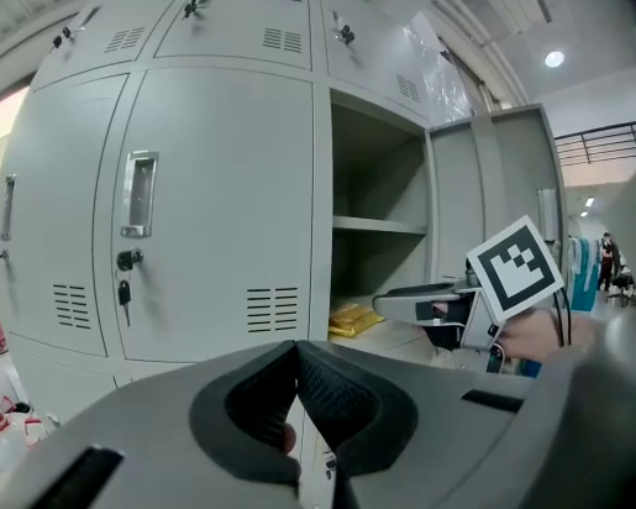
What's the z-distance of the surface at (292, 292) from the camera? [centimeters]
23.9
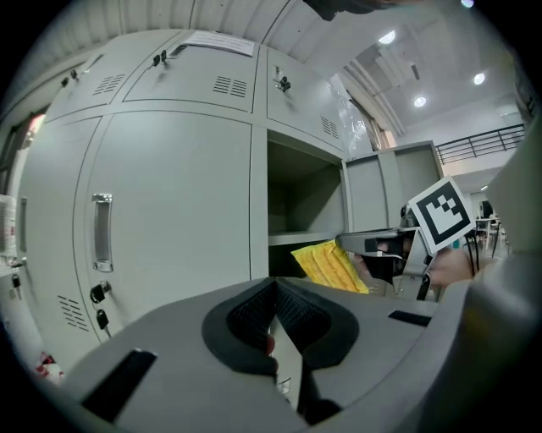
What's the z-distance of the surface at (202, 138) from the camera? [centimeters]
16.2
